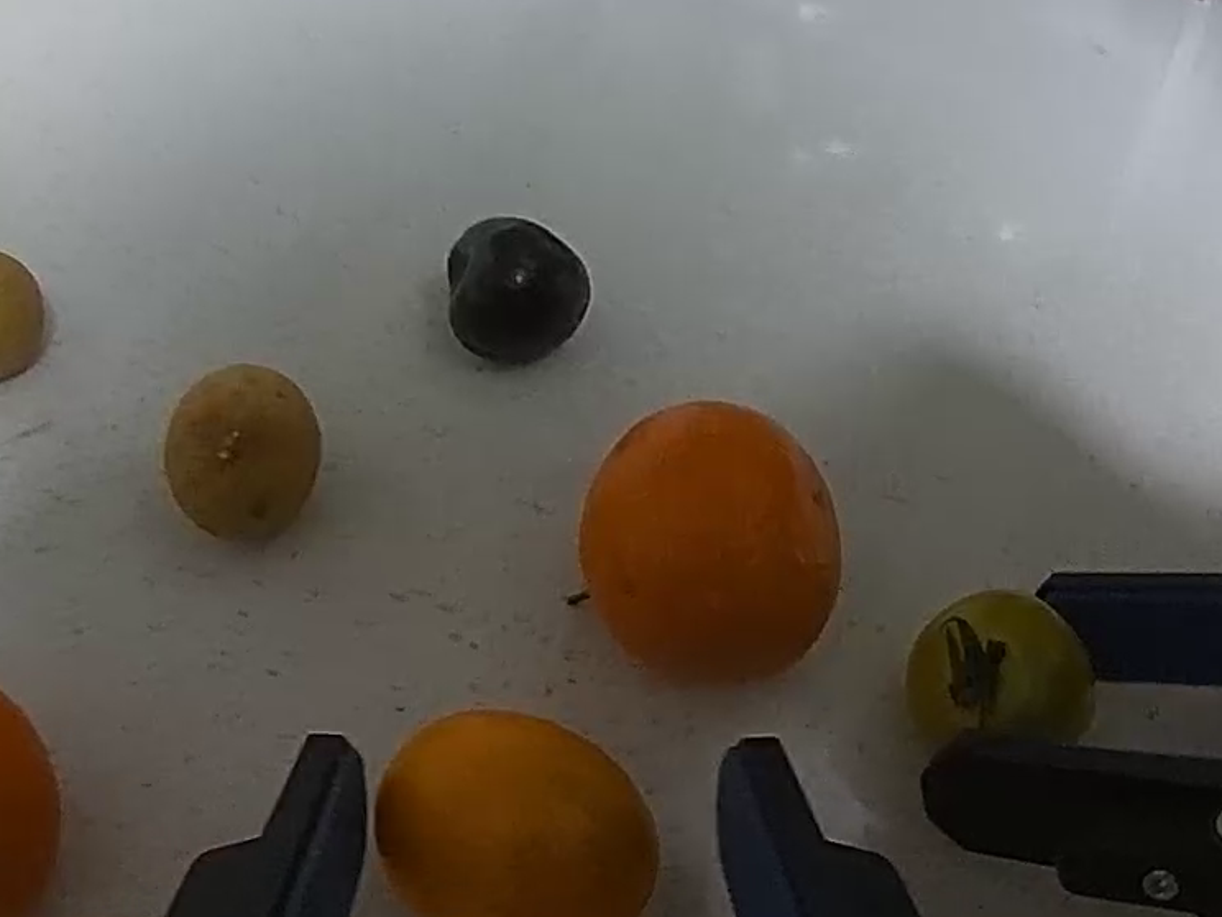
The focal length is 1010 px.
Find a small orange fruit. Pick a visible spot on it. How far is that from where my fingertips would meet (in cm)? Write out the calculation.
Where the fingertips would meet: pixel (538, 771), depth ≈ 13.1 cm
Small orange fruit: pixel (519, 840), depth ≈ 10.9 cm
Forward = object depth − fingertip depth = 10.9 − 13.1 = -2.2 cm
Right of the fingertips ≈ -0.2 cm
Down from the fingertips ≈ 0.2 cm
Distance = √(forward² + right² + down²) = √((-2.2)² + (-0.2)² + 0.2²) = 2.2 cm
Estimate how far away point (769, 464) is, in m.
0.135
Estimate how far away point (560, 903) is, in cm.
10.8
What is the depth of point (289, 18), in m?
0.282
